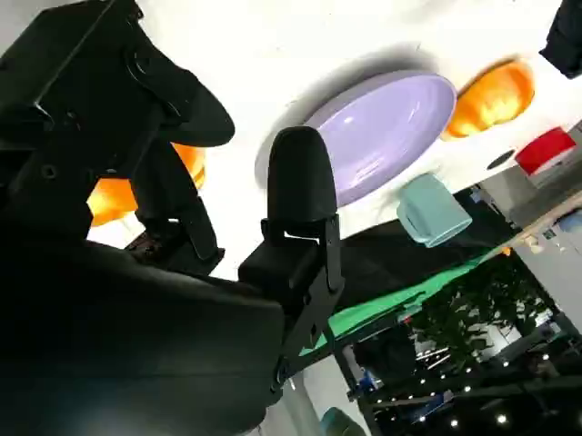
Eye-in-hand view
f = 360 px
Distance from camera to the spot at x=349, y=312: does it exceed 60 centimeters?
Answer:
yes
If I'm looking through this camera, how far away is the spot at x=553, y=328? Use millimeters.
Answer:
4639 millimeters
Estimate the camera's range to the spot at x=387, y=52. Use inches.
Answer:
10.5 inches
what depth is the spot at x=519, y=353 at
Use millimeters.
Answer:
4775 millimeters
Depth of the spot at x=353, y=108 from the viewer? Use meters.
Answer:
0.301 meters
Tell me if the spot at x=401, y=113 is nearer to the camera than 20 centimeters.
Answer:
no
